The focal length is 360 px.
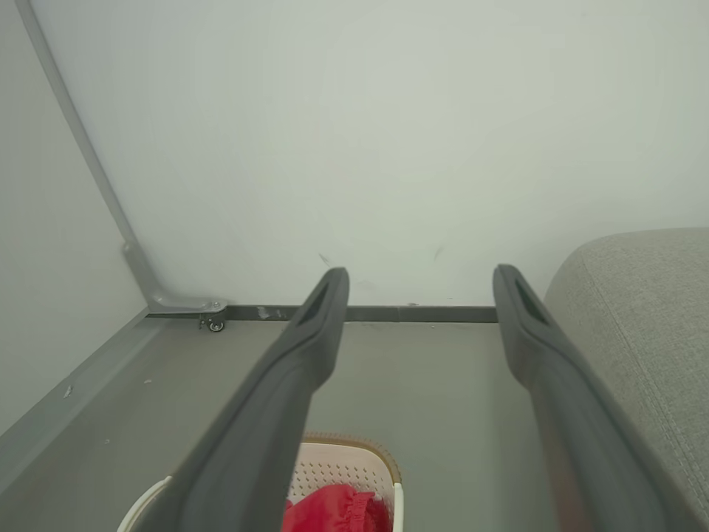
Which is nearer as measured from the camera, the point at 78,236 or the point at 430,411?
the point at 430,411

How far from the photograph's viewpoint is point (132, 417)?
0.802m

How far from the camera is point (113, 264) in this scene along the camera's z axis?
924 millimetres

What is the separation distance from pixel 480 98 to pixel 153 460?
86.3cm

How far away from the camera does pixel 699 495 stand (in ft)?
0.631

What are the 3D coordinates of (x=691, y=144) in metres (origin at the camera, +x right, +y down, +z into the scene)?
(0.559, -0.203, 0.536)

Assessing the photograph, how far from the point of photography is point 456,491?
1.773 ft

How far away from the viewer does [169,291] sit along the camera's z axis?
104.5 centimetres

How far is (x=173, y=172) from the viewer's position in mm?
855

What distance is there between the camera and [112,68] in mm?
769

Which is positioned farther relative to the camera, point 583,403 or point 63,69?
point 63,69

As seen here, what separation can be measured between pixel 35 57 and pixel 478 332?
1071 millimetres

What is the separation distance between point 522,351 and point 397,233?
70.9cm

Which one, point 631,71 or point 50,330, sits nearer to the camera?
point 631,71

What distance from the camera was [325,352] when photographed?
90 millimetres

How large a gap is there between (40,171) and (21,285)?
0.738 ft

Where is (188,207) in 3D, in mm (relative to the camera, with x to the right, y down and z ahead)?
(-373, -134, 893)

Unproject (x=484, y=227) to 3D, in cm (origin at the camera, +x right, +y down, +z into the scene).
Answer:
(26.4, -7.7, 72.0)

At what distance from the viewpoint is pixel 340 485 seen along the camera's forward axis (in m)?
0.501

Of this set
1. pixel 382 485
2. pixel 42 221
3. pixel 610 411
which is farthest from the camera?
pixel 42 221

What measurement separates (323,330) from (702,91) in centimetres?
73.9

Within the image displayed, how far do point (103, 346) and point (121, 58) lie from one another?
610mm

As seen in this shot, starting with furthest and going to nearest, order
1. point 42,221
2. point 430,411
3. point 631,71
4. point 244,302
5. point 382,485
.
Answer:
point 244,302
point 42,221
point 430,411
point 631,71
point 382,485
